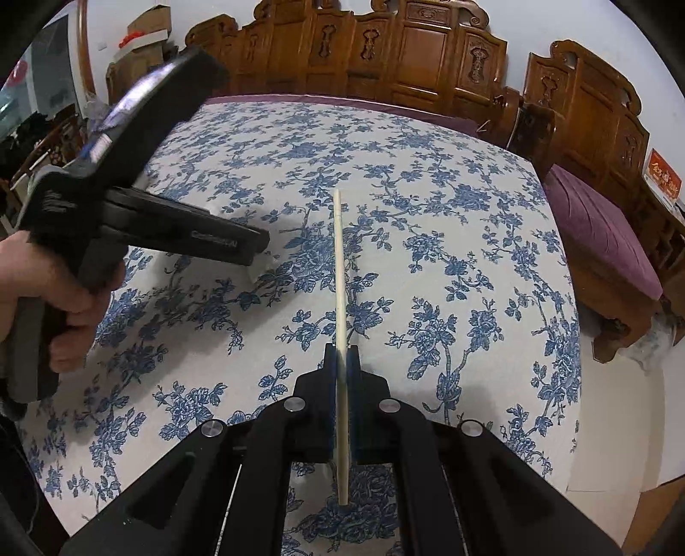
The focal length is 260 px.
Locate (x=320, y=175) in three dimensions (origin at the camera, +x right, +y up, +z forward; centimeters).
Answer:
(-2.4, 13.3, 28.9)

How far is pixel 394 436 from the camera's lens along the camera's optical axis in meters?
0.07

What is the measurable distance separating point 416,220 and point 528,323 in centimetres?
14.0

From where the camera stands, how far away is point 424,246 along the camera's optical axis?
218mm

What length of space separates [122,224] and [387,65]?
1.25 metres

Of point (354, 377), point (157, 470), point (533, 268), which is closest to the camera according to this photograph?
point (157, 470)

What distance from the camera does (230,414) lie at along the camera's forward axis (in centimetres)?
13.2

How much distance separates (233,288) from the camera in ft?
0.61

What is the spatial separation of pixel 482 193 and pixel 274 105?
52.4 centimetres

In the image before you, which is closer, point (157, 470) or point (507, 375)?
point (157, 470)

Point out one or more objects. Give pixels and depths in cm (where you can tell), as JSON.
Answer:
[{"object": "blue floral tablecloth", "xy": [471, 240], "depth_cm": 22.8}, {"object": "pale chopstick", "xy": [339, 274]}]

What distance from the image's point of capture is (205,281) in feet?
0.63

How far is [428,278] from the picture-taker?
0.20 metres

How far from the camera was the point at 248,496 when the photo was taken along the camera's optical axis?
4.4 centimetres

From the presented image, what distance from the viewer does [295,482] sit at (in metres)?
0.11

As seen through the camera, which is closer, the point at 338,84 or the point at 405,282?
the point at 405,282

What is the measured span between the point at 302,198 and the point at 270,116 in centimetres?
34.9

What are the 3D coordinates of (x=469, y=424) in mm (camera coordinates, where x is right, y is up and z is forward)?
(41, -43, 68)
